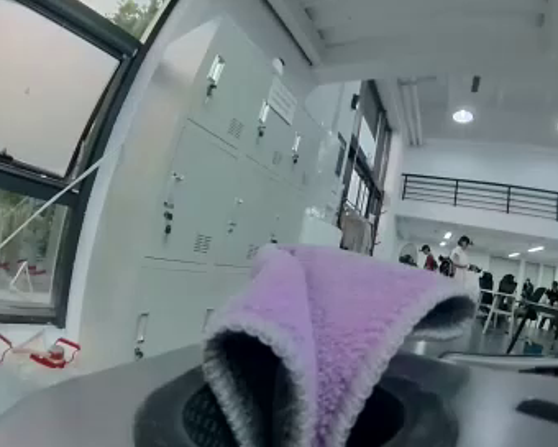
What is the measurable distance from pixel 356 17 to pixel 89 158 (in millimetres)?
2114

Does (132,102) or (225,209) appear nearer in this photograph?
(225,209)

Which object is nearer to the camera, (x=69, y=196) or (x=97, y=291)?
(x=97, y=291)

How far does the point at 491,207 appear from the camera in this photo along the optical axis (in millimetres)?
5272

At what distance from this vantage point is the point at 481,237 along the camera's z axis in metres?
5.454

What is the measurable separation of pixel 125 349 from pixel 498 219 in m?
7.574

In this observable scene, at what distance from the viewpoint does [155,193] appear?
2.266 feet

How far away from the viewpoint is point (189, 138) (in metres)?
0.751

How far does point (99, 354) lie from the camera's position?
72.7cm

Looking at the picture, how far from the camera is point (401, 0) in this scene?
129.7cm

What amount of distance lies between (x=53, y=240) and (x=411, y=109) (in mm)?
6610

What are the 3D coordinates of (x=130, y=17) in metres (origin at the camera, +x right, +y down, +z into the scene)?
(-0.844, -1.154, 1.020)

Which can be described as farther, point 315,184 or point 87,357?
point 315,184

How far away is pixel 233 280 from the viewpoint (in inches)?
41.02

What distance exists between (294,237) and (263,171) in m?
0.468

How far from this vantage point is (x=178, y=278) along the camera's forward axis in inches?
31.78

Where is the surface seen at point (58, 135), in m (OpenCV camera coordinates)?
(-1.064, -0.414, 0.922)
